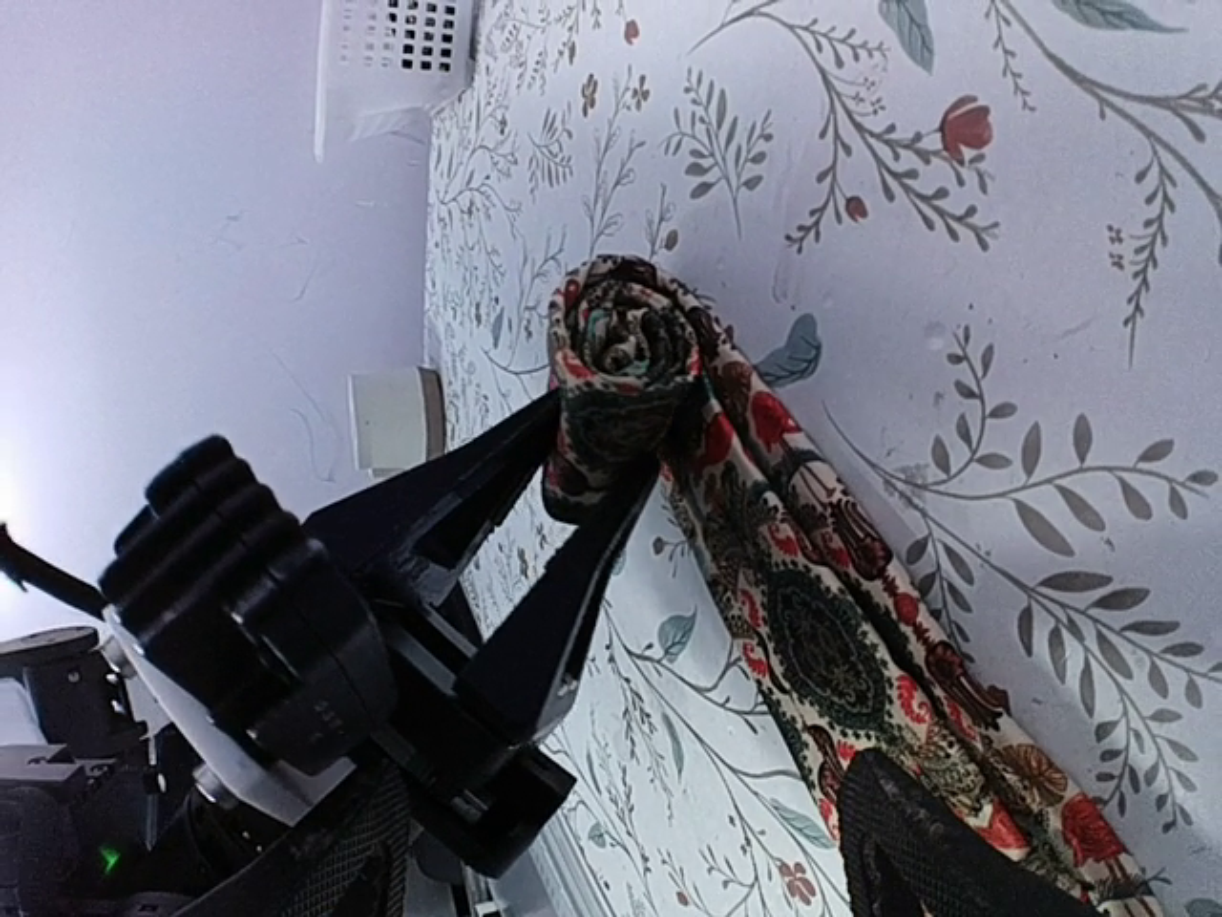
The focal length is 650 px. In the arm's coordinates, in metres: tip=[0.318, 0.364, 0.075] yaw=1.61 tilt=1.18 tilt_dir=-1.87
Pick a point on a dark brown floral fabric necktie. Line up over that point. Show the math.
Dark brown floral fabric necktie: pixel (850, 660)
Where the gripper would land: (874, 700)
Offset right in the image ≈ -0.007 m
Offset up in the image ≈ 0.006 m
Image right, in the arm's axes = (cos(yaw), sin(yaw)) = (cos(1.61), sin(1.61)) = (-0.039, 0.999)
Image up, in the arm's axes = (-sin(yaw), cos(yaw)) = (-0.999, -0.039)
Move = offset right * image right + offset up * image up = -0.007 * (-0.039, 0.999) + 0.006 * (-0.999, -0.039) = (-0.006, -0.007) m
Target = tip + move = (0.318, 0.364) + (-0.006, -0.007) = (0.312, 0.357) m
Length of the move = sqrt((-0.006)^2 + (-0.007)^2) = 0.009 m
Lined up to begin with (within 0.02 m)? 0.009 < 0.02, so yes
